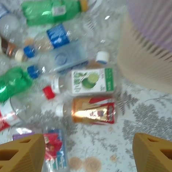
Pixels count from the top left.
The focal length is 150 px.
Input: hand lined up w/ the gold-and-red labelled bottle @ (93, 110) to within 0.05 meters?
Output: no
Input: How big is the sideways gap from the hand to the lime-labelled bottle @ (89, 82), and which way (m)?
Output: right: 0.003 meters
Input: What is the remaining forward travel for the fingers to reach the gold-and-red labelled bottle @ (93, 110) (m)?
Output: 0.176 meters
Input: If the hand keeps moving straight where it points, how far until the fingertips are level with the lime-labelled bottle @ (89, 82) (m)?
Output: 0.228 meters
